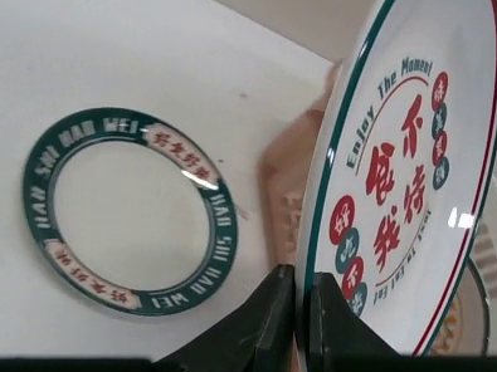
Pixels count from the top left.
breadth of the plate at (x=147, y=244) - 0.195 metres.
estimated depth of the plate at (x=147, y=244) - 0.443 metres.
